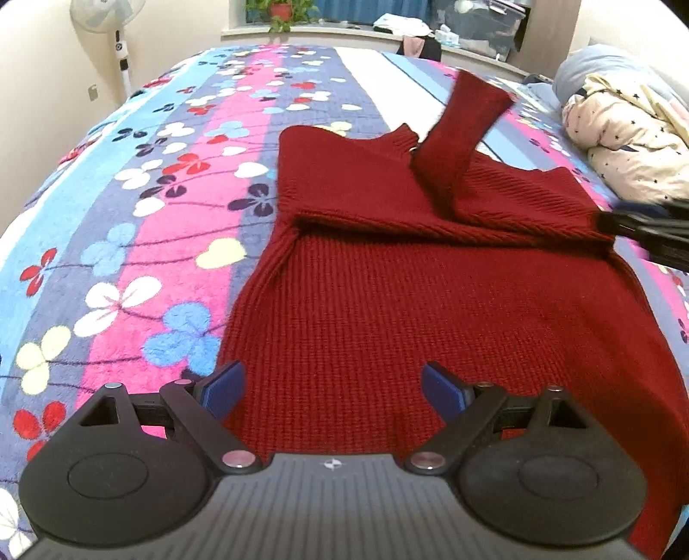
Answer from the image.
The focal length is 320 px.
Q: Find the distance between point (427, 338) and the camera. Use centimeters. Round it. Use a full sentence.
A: In camera coordinates, point (427, 338) has a depth of 23 cm.
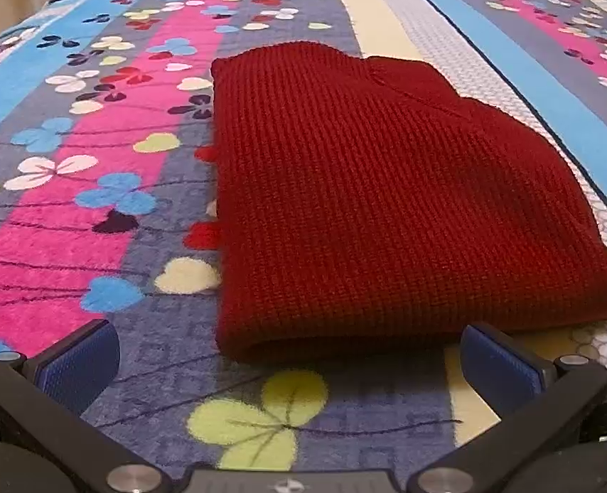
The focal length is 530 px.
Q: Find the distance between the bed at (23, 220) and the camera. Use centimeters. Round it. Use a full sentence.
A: In camera coordinates, the bed at (23, 220) has a depth of 38 cm.
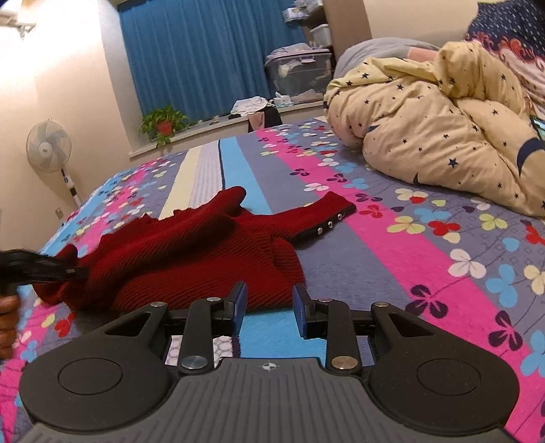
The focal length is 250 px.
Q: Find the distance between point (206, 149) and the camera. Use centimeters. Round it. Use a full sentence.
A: In camera coordinates, point (206, 149) has a depth of 138 cm.
